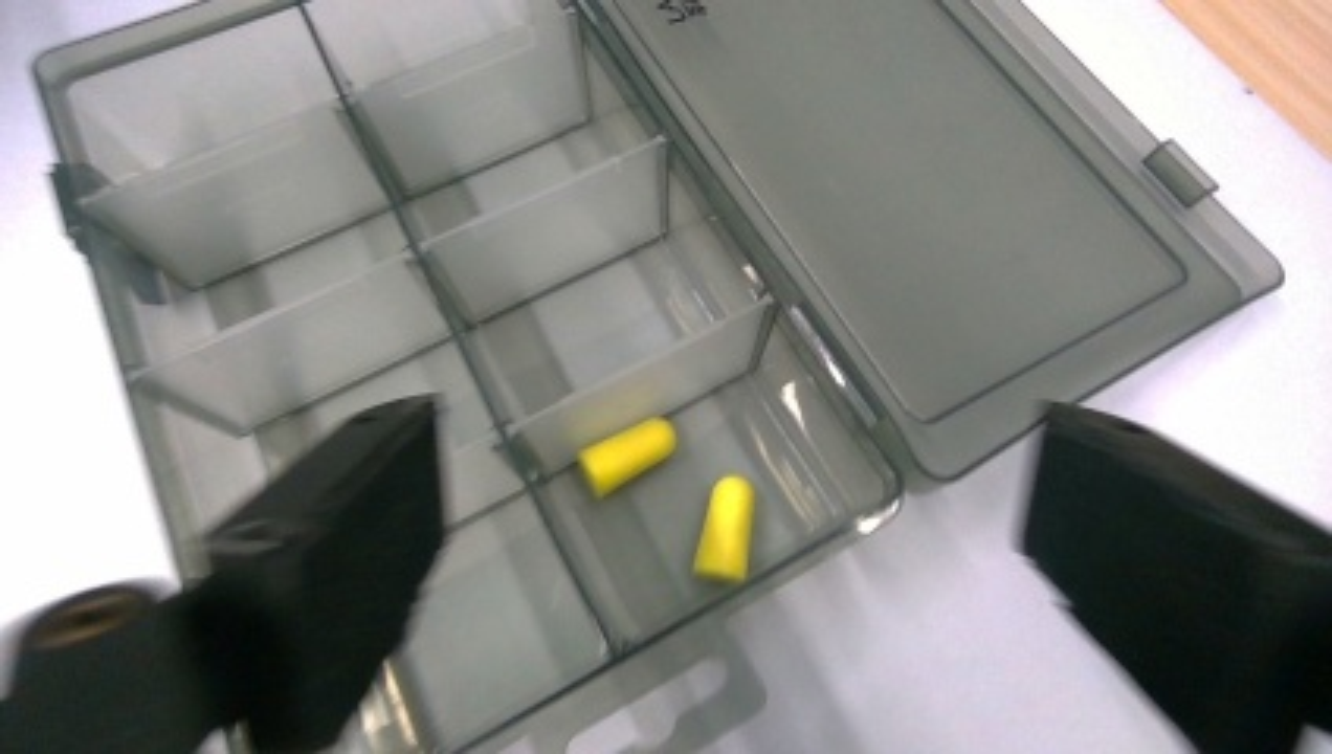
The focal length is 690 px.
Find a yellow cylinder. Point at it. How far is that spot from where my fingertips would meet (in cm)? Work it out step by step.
Where the fingertips would meet: pixel (719, 416), depth ~ 11.2 cm
Yellow cylinder: pixel (724, 541), depth ~ 15.7 cm
Ahead = object depth - fingertip depth = 15.7 - 11.2 = 4.5 cm
Right of the fingertips ~ 0.5 cm
Down from the fingertips ~ 3.1 cm
Straight-line distance = sqrt(ahead**2 + right**2 + down**2) = sqrt(4.5**2 + 0.5**2 + 3.1**2) = 5.5 cm
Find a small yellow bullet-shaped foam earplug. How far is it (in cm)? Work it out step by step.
Location: (629, 450)
Opposite edges: (585, 477), (675, 432)
Size in the image = sqrt((675 - 585)**2 + (477 - 432)**2) = 101 px
Actual size ~ 2.4 cm
Depth = focal length * actual size / size in the image = 690 * 2.4 / 101 = 16.4 cm
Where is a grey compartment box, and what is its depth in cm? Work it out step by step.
Location: (805, 227)
Opposite edges: (146, 450), (1136, 123)
Size in the image = sqrt((1136 - 146)**2 + (450 - 123)**2) = 1043 px
Actual size ~ 27.8 cm
Depth = focal length * actual size / size in the image = 690 * 27.8 / 1043 = 18.4 cm
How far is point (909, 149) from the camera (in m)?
0.209
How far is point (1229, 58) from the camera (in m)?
0.233
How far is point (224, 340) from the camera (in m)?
0.143
